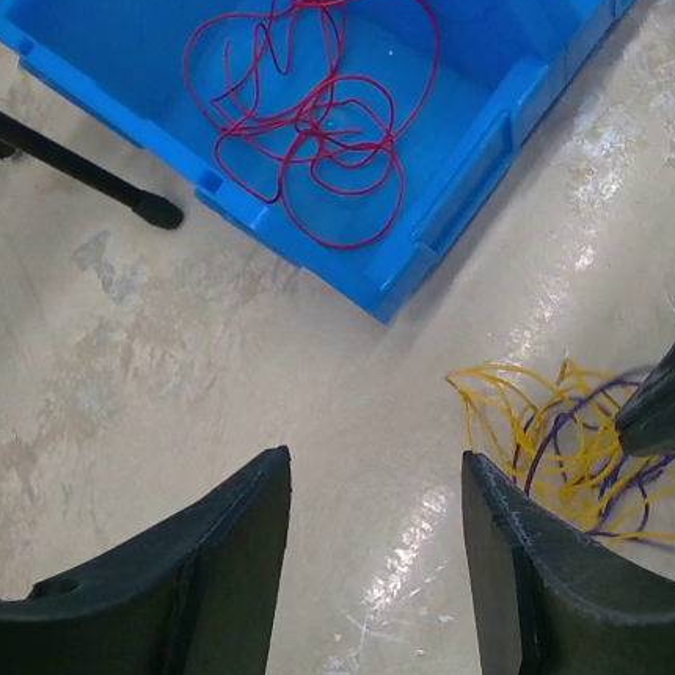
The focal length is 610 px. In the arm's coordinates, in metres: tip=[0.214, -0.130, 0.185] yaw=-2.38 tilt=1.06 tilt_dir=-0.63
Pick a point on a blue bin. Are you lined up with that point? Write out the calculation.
Blue bin: at (102, 41)
Going straight down, the gripper lands at: (490, 470)
Gap right in the image ≈ -0.199 m
Gap up in the image ≈ 0.235 m
Image right, in the arm's axes = (cos(yaw), sin(yaw)) = (cos(-2.38), sin(-2.38)) = (-0.724, -0.690)
Image up, in the arm's axes = (-sin(yaw), cos(yaw)) = (0.690, -0.724)
Move = gap right × image right + gap up × image up = -0.199 × (-0.724, -0.690) + 0.235 × (0.690, -0.724) = (0.306, -0.033) m
Target = tip + move = (0.214, -0.130) + (0.306, -0.033) = (0.520, -0.163) m
Distance to move = √(0.306² + (-0.033)²) = 0.308 m
Lined up (within 0.02 m)? 0.308 ≥ 0.02, so no
